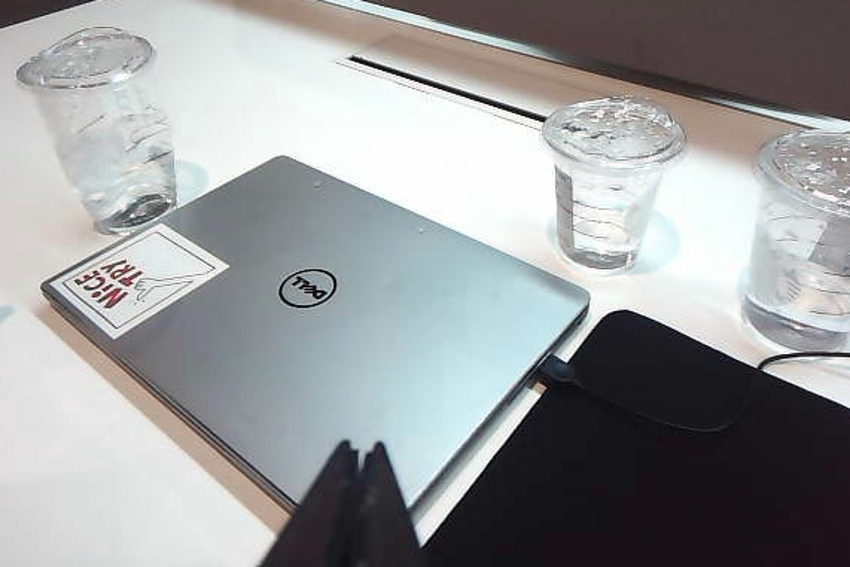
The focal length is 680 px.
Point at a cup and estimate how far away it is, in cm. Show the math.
Position in the image: (100, 127)
Opposite edges: (57, 154), (156, 104)
Apparent size = √((156 - 57)² + (154 - 104)²) = 111 px
True size ≈ 8.1 cm
Distance = focal length · true size / apparent size = 680 · 8.1 / 111 = 49.6 cm
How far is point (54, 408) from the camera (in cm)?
41.8
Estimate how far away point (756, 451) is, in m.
0.370
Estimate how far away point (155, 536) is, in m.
0.348
